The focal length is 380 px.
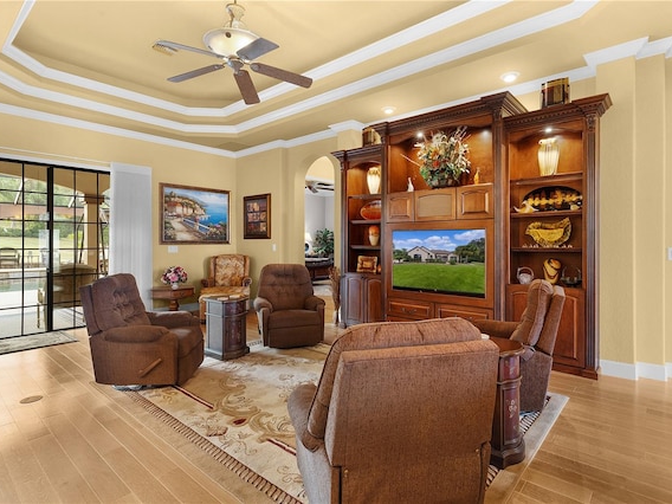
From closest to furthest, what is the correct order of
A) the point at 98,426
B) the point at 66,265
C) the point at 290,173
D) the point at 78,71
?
the point at 98,426
the point at 78,71
the point at 66,265
the point at 290,173

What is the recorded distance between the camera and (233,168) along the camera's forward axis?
305 inches

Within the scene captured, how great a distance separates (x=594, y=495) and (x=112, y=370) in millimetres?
3693

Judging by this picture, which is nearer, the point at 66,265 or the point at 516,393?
the point at 516,393

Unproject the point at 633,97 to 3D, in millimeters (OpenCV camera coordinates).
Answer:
(2851, -1478, 3580)

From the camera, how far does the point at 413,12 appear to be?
140 inches

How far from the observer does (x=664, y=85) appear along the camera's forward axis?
142 inches

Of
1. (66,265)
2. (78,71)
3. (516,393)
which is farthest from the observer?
(66,265)

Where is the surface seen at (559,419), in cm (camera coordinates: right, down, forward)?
(169, 127, 284)

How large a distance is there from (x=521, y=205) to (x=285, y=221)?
162 inches

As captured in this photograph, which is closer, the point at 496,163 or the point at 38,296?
the point at 496,163

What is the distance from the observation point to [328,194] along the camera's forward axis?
48.0ft

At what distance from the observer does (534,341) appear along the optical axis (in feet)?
8.63

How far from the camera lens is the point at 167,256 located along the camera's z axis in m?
6.73

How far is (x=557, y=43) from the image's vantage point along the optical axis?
3.47 m

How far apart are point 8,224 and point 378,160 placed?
510cm

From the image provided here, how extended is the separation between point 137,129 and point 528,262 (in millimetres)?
6058

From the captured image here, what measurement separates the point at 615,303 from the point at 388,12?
3570mm

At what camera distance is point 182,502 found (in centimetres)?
200

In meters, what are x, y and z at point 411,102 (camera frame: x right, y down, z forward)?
(0.98, -1.95, 4.92)

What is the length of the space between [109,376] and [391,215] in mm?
3511

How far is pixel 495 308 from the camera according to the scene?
405 cm

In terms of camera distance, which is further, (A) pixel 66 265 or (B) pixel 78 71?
(A) pixel 66 265
